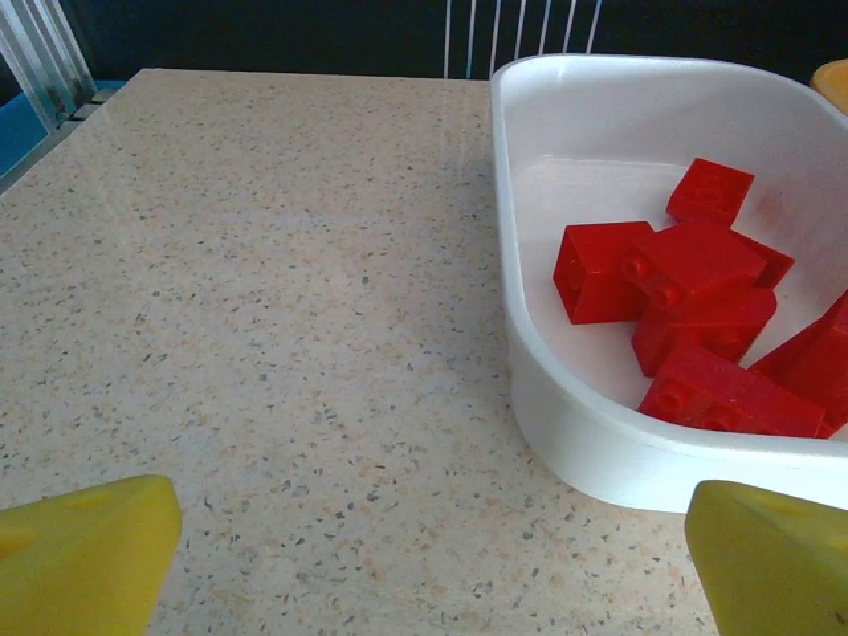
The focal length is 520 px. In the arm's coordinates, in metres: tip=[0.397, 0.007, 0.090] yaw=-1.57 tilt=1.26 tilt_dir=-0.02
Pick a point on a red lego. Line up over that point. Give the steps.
Red lego: pixel (596, 292)
Spot straight below the gripper: (421, 628)
Error right in the image ≈ 0.072 m
Error up in the image ≈ 0.121 m
Image right, in the arm's axes = (cos(yaw), sin(yaw)) = (cos(-1.57), sin(-1.57)) = (0.001, -1.000)
Image up, in the arm's axes = (-sin(yaw), cos(yaw)) = (1.000, 0.001)
Move = error right × image right + error up × image up = 0.072 × (0.001, -1.000) + 0.121 × (1.000, 0.001) = (0.121, -0.072) m
New position = tip + move = (0.397, 0.007) + (0.121, -0.072) = (0.518, -0.065) m
Length of the move = √(0.121² + (-0.072)²) = 0.141 m
Lined up to begin with (within 0.02 m)? 0.141 ≥ 0.02, so no
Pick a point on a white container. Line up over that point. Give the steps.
White container: pixel (599, 133)
Spot straight below the gripper: (421, 628)
Error right in the image ≈ 0.101 m
Error up in the image ≈ 0.251 m
Image right, in the arm's axes = (cos(yaw), sin(yaw)) = (cos(-1.57), sin(-1.57)) = (0.001, -1.000)
Image up, in the arm's axes = (-sin(yaw), cos(yaw)) = (1.000, 0.001)
Move = error right × image right + error up × image up = 0.101 × (0.001, -1.000) + 0.251 × (1.000, 0.001) = (0.251, -0.101) m
New position = tip + move = (0.397, 0.007) + (0.251, -0.101) = (0.648, -0.094) m
Length of the move = √(0.251² + (-0.101)²) = 0.271 m
Lined up to begin with (within 0.02 m)? 0.271 ≥ 0.02, so no
